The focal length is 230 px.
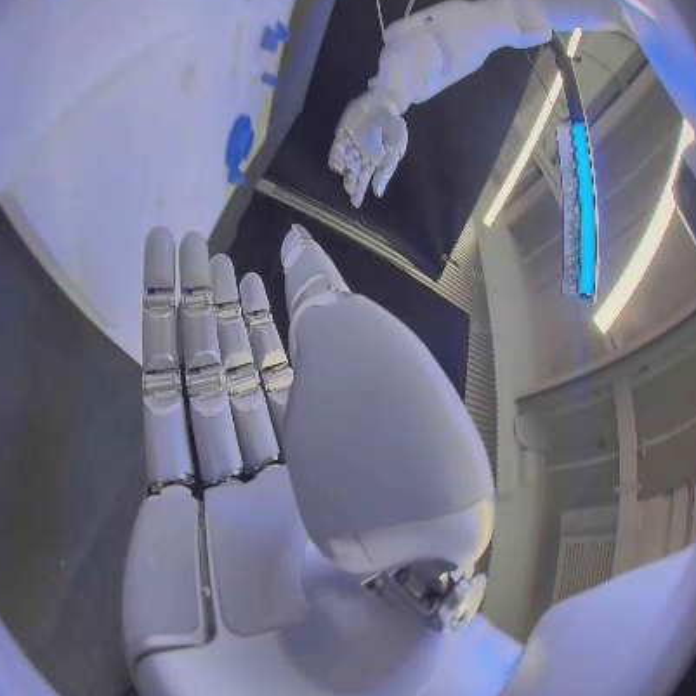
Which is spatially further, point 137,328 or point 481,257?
point 481,257

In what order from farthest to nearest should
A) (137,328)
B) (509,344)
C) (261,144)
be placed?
(509,344) > (261,144) > (137,328)

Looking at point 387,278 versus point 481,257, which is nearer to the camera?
point 387,278

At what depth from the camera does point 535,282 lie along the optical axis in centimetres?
207.7

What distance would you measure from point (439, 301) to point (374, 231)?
0.51 meters

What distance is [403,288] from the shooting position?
121.5 cm

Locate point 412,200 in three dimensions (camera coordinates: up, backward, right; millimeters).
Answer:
(605, -1098, 346)

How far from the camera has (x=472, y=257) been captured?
181.4 centimetres

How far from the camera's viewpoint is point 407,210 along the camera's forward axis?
1141mm

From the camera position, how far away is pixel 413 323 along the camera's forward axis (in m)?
1.20

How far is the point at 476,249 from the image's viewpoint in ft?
6.17

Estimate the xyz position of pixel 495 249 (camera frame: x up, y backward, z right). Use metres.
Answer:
(0.770, -2.060, 1.531)

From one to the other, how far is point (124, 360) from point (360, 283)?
1012mm

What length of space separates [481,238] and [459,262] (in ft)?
1.94

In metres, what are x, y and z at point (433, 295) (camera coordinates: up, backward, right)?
(0.236, -1.312, 0.500)

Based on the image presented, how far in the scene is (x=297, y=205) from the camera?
1.03 m

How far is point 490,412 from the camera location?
1.55 meters

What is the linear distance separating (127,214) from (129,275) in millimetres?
43

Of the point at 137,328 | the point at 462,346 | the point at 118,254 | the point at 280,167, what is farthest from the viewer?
the point at 462,346

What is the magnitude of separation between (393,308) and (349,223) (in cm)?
42.4

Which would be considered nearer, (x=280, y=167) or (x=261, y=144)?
(x=261, y=144)

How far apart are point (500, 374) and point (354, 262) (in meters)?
1.44

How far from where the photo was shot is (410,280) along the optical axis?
4.105 ft
